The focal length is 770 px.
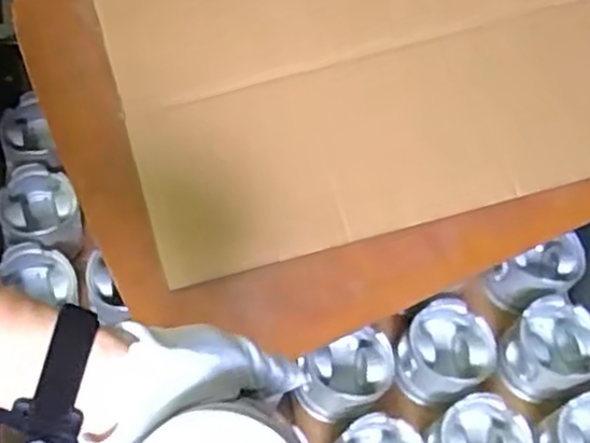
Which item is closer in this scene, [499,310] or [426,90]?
[426,90]

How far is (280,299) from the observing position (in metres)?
0.79

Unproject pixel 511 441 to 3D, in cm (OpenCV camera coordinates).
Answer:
(21.2, 21.7, 80.2)

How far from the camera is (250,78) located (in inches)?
32.44

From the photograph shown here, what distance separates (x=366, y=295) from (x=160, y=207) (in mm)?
229

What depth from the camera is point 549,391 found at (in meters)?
0.86

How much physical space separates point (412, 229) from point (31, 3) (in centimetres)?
47.8

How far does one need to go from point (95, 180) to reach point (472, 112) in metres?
0.41

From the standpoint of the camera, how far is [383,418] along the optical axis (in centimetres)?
77.9

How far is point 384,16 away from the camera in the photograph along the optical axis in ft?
2.84

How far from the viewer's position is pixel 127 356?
14.78 inches

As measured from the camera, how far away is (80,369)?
370 millimetres

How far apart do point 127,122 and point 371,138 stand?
260 mm

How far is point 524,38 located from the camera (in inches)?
34.50

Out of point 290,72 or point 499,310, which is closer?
point 290,72

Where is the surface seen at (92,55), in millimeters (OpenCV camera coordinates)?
(-219, -179, 804)

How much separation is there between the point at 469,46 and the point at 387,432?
16.67 inches

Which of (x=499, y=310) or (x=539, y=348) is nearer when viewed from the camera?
(x=539, y=348)

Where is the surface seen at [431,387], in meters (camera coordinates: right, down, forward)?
(0.139, 0.172, 0.831)

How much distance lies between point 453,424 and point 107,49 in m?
0.53

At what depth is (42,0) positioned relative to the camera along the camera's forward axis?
0.81m
